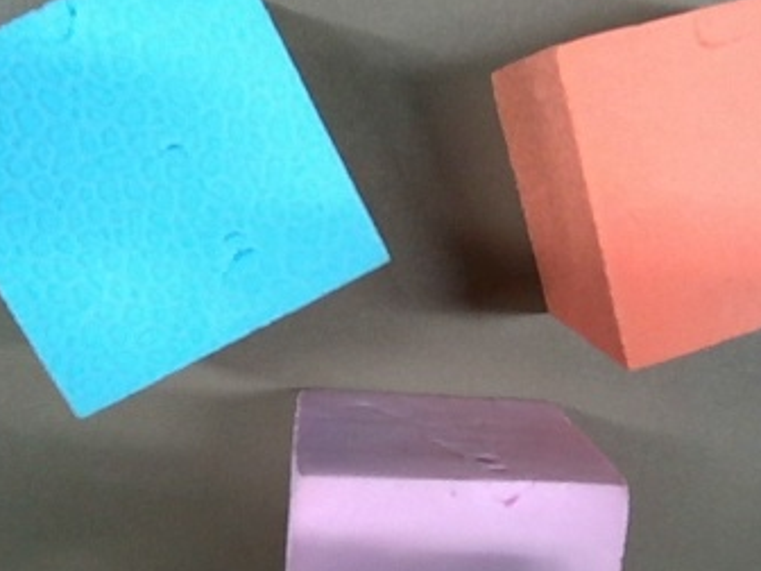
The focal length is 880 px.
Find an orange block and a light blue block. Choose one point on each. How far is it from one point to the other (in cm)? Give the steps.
Orange block: at (710, 157), depth: about 15.6 cm
Light blue block: at (125, 150), depth: about 14.0 cm
Difference across the image: about 9.8 cm
Depth difference = 15.6 - 14.0 = 1.6 cm
Straight-line distance = sqrt(difference across the image^2 + depth difference^2) = sqrt(9.8^2 + 1.6^2) = 9.9 cm
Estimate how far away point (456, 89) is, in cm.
20.6
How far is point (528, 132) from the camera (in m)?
0.185
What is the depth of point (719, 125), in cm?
15.5
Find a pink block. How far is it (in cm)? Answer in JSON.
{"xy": [458, 524], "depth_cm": 15.8}
